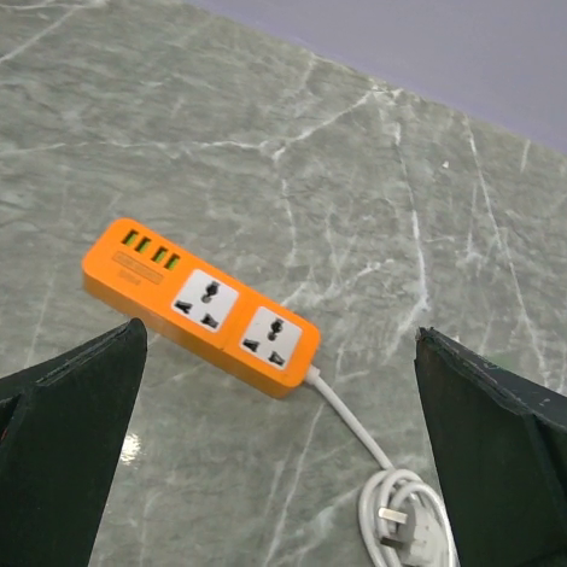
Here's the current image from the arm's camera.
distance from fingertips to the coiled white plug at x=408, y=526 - 209 millimeters
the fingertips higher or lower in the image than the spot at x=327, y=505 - higher
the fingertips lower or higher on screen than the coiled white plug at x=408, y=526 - higher
